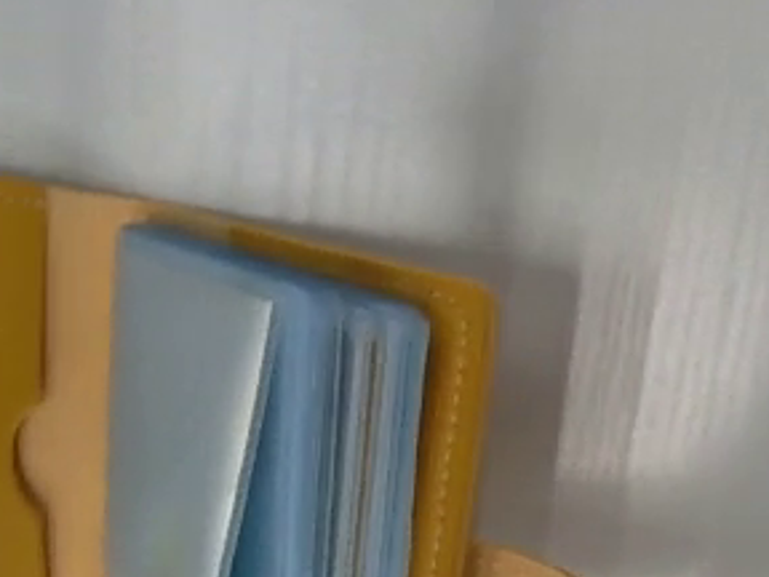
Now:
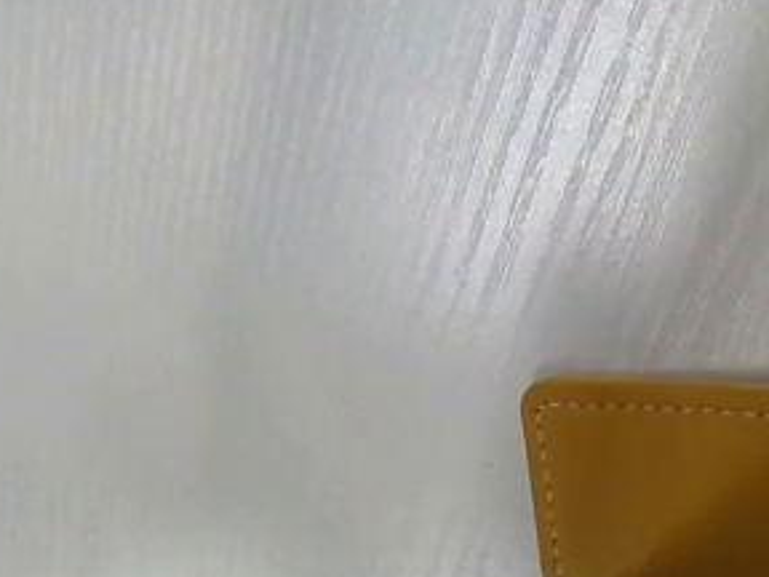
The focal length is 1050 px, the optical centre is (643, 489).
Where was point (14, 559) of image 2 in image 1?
out of view
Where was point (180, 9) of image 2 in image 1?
out of view
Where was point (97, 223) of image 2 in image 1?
out of view
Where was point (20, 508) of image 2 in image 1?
out of view
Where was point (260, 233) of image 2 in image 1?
out of view
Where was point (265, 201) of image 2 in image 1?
out of view
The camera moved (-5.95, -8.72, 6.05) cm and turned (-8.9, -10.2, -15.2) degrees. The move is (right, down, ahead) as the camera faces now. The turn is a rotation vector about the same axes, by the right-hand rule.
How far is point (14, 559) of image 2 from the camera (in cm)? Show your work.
In image 1: out of view, so can't triangulate
Depth by eye ≈ 22.9 cm
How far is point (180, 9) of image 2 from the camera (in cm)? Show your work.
In image 1: out of view, so can't triangulate
Depth by eye ≈ 16.1 cm
